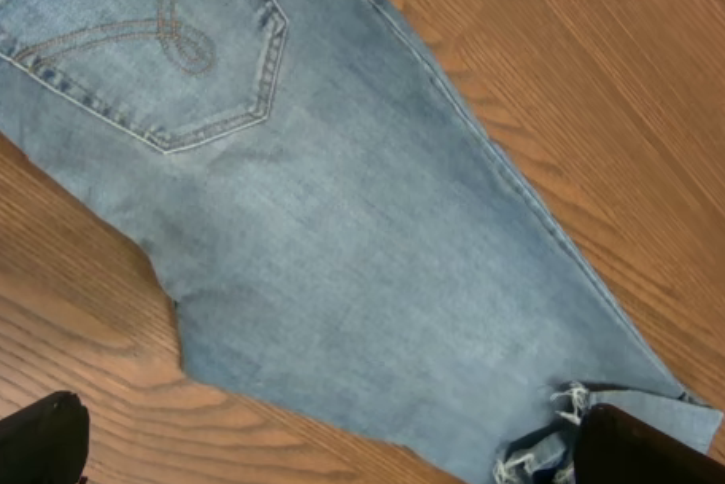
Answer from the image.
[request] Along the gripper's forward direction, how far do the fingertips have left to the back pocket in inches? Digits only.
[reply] 9.6
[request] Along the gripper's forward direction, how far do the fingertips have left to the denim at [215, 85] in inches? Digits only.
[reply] 9.8
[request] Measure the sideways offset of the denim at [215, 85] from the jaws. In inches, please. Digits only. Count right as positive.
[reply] -2.9
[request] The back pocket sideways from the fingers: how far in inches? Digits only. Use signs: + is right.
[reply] -4.3
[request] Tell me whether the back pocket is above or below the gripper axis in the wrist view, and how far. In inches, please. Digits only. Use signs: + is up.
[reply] 2.0
